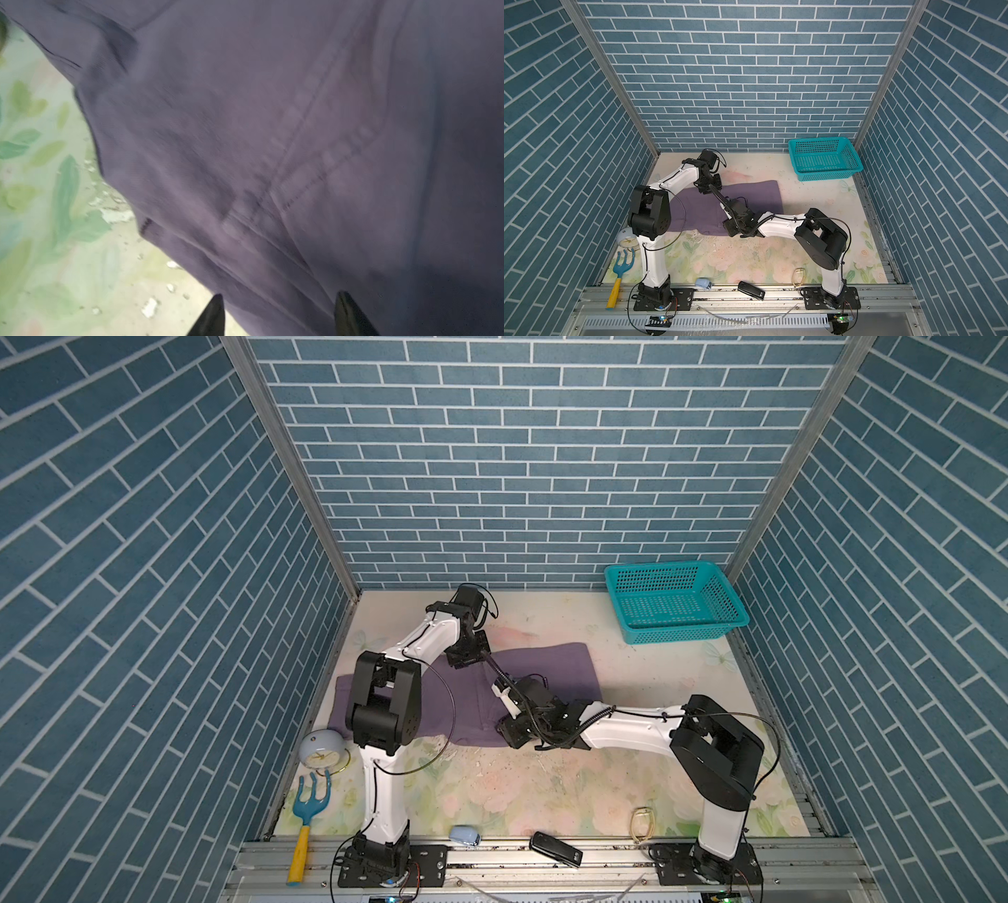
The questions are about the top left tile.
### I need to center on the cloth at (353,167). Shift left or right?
Right

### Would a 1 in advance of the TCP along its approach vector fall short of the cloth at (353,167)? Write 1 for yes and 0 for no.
1

